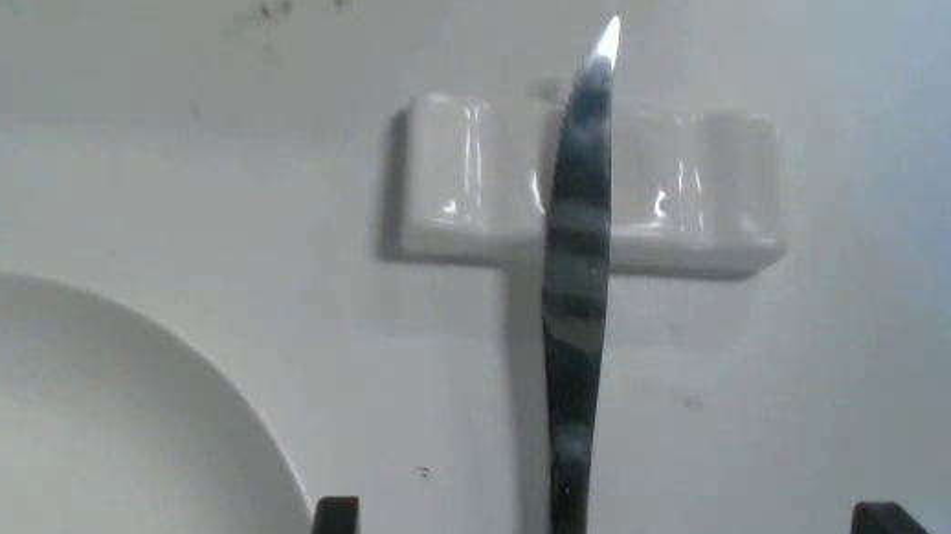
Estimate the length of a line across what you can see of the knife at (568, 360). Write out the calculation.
Physical span ~ 1.5 cm
Opposite edges: (546, 359), (601, 363)
Apparent span = sqrt((601 - 546)**2 + (363 - 359)**2) = 55 px
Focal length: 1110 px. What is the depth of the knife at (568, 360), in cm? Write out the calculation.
Distance from the camera = focal length * physical span / apparent span = 1110 * 1.5 / 55 = 30.3 cm
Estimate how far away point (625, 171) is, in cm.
30.3
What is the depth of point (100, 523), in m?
0.287
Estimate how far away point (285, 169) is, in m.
0.311
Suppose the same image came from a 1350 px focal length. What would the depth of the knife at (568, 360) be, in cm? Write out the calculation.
Distance from the camera = focal length * physical span / apparent span = 1350 * 1.5 / 55 = 36.8 cm
